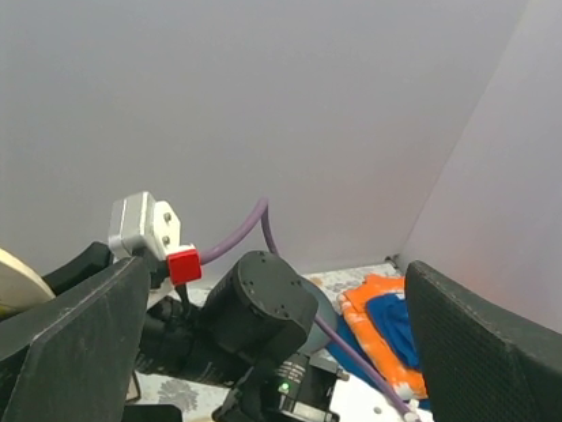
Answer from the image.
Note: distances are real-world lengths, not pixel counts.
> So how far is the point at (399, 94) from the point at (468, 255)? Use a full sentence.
A straight line from the point at (399, 94) to the point at (468, 255) would be 36.2 cm long.
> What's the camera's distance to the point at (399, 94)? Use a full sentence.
The depth of the point at (399, 94) is 93.9 cm.
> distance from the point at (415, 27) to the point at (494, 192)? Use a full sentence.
Between the point at (415, 27) and the point at (494, 192), the distance is 35.2 cm.
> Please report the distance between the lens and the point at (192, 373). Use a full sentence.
The distance from the camera to the point at (192, 373) is 39.6 cm.
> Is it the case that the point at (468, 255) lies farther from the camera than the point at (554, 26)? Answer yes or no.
Yes
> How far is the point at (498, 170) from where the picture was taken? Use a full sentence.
The z-distance from the camera to the point at (498, 170) is 100.0 cm.
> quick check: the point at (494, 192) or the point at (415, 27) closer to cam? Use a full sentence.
Of the point at (494, 192) and the point at (415, 27), nearest the camera position is the point at (415, 27).
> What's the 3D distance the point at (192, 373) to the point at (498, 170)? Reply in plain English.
Straight-line distance, the point at (192, 373) to the point at (498, 170): 79.2 cm.
